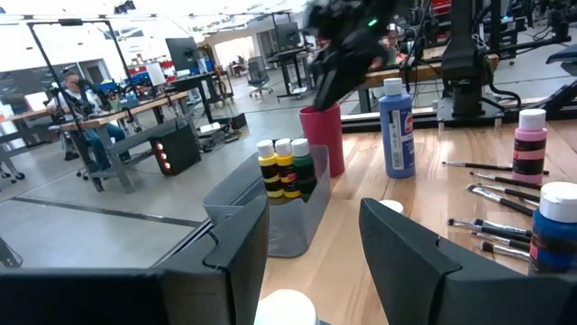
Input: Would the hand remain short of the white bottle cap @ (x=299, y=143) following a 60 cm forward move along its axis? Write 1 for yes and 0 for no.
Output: 0
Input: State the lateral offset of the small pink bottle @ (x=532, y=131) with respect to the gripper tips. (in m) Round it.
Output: right: 0.30
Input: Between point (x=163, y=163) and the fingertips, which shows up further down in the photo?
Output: the fingertips
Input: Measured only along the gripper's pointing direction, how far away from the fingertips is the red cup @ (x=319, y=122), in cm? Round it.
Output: 41
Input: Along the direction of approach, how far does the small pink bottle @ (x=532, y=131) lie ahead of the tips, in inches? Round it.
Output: 11
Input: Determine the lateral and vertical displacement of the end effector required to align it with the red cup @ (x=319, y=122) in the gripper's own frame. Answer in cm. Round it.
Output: right: 4 / down: 5
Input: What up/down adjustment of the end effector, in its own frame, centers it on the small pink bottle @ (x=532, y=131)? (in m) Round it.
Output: down: 0.03
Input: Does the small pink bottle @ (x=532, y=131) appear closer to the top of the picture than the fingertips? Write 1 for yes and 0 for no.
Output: 1
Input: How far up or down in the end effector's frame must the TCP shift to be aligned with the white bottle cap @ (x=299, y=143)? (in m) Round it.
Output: down: 0.06
